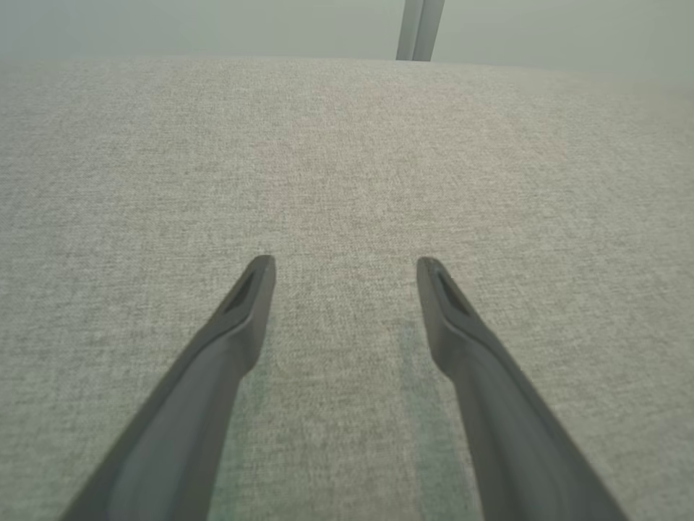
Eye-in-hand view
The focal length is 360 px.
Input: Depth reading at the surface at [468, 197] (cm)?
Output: 16.7 centimeters
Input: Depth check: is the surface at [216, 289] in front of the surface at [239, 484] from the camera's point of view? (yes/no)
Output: no
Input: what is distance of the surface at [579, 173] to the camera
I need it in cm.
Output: 19.0 centimeters
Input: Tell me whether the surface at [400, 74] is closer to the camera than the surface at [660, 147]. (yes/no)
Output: no
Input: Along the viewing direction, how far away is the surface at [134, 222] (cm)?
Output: 13.8 centimeters
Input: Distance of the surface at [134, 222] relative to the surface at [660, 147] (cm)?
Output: 30.7 centimeters
